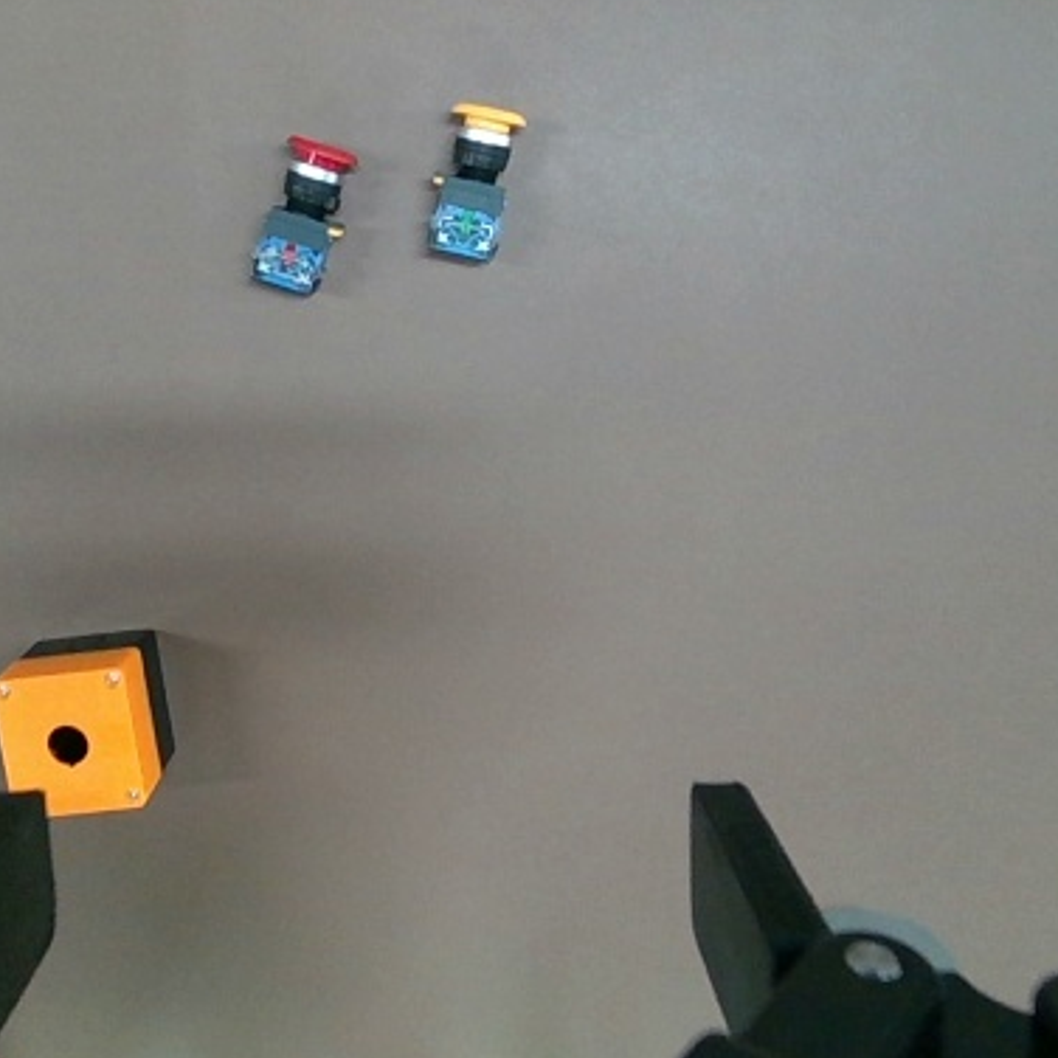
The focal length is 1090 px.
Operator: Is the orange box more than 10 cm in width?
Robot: no
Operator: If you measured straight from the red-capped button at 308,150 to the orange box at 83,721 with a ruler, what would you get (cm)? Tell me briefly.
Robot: Going straight from the red-capped button at 308,150 to the orange box at 83,721 covers 31.9 cm.
